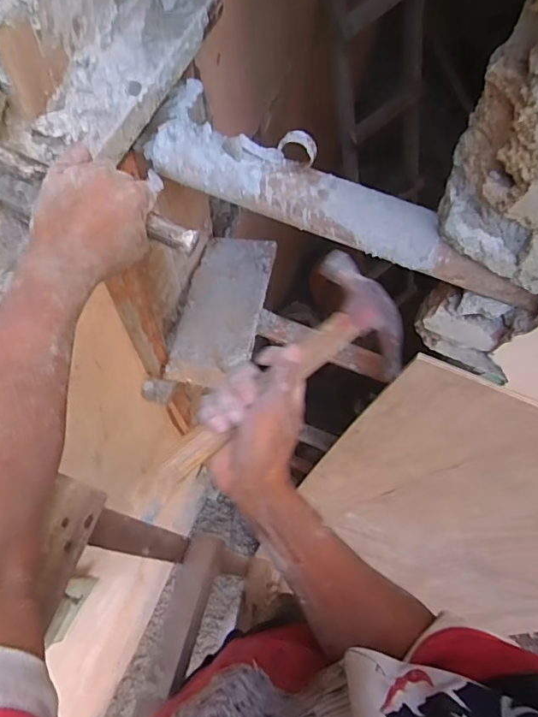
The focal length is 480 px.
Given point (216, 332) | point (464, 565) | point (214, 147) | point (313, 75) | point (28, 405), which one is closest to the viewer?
point (28, 405)

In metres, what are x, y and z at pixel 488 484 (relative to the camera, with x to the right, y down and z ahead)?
(0.527, 0.303, 1.155)

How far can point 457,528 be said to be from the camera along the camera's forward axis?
5.173ft

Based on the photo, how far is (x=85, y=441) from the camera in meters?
0.91

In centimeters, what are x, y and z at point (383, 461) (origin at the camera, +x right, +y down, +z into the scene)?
(29.5, 26.5, 123.7)

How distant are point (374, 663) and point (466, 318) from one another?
0.47 metres

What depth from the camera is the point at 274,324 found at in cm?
109.0

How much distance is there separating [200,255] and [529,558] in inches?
54.40

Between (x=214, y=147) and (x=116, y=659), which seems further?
(x=116, y=659)

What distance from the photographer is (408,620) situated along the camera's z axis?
417 mm

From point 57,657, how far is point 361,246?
1.46 metres

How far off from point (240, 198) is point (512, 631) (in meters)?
2.31

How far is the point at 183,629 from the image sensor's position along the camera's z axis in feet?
2.13

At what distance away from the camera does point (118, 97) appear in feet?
1.83

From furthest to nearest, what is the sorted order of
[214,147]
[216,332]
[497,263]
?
[216,332] → [214,147] → [497,263]

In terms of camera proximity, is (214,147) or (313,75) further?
(313,75)

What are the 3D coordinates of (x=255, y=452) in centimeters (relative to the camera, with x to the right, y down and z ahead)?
(-1.1, 7.7, 39.6)

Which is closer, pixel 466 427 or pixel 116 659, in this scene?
pixel 466 427

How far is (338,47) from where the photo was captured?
4.794 ft

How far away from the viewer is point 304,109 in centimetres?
155.8

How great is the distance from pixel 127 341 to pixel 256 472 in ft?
1.97

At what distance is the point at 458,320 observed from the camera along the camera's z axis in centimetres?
65.4

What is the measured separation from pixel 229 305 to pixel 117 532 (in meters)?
0.63
